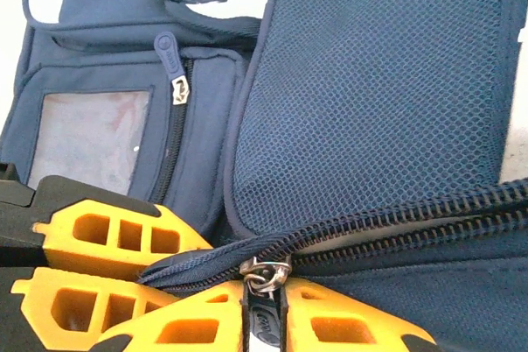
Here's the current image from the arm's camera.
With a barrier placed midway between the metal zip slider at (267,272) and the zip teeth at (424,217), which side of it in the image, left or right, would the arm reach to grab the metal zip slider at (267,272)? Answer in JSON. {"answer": "left"}
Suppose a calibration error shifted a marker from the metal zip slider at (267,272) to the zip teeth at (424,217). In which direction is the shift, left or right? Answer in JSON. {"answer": "right"}
